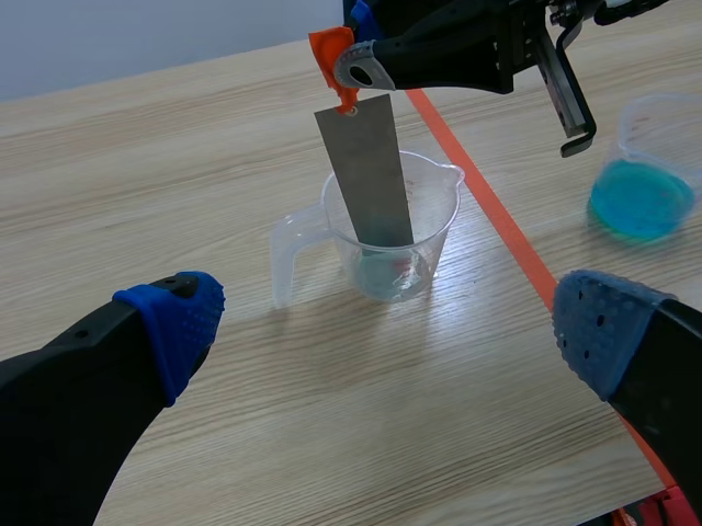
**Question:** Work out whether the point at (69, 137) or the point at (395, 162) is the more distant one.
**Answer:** the point at (69, 137)

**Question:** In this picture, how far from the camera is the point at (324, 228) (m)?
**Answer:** 0.292 metres

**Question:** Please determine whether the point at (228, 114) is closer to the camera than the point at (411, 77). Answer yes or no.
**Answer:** no

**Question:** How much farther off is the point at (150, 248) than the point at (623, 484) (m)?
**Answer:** 0.122 metres

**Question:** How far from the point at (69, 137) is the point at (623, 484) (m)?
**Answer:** 0.607 metres

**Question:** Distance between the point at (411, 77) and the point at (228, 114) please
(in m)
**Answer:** 0.354 metres

